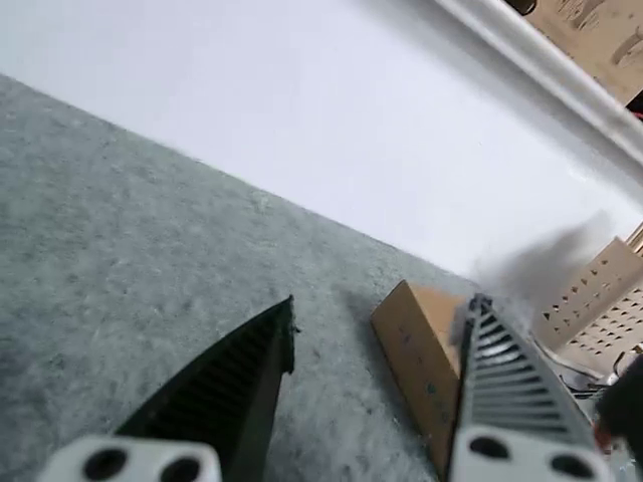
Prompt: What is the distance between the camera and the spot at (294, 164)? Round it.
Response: It's about 0.47 m away.

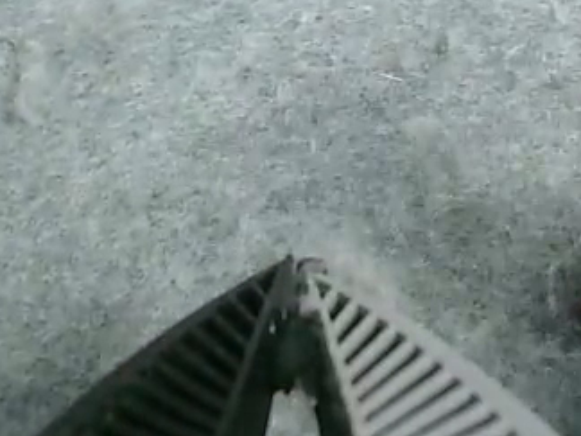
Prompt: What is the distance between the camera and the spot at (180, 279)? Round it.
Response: It's about 0.23 m away.

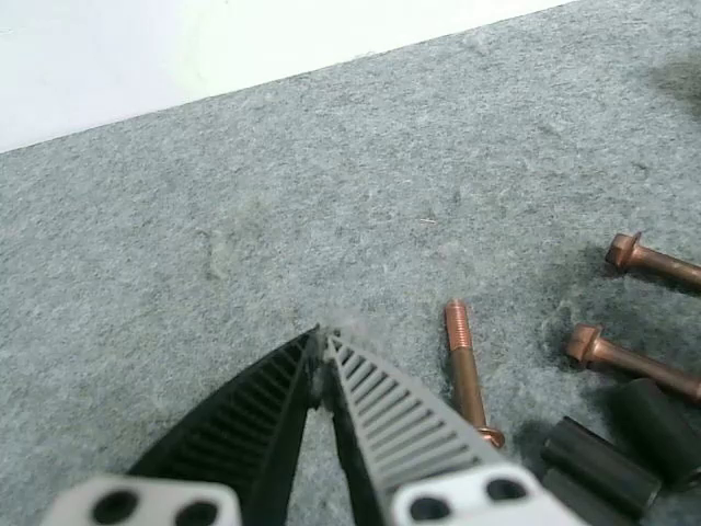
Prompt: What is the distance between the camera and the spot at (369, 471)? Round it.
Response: It's about 0.08 m away.

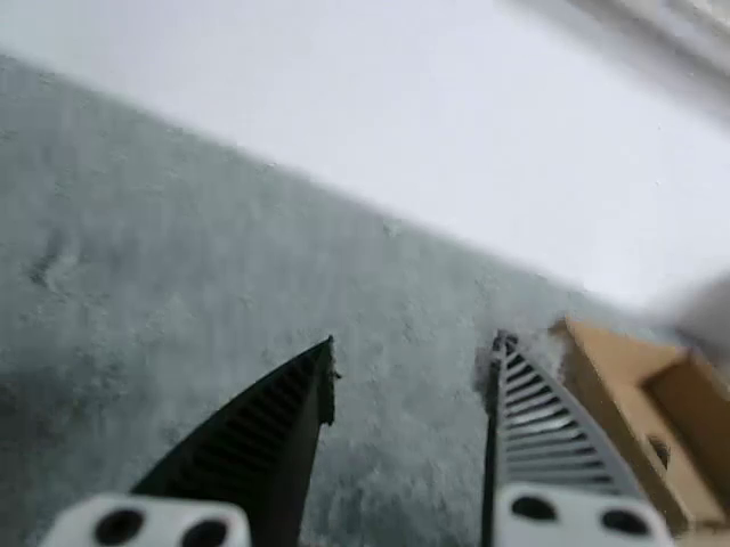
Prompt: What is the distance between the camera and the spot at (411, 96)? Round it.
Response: It's about 0.42 m away.

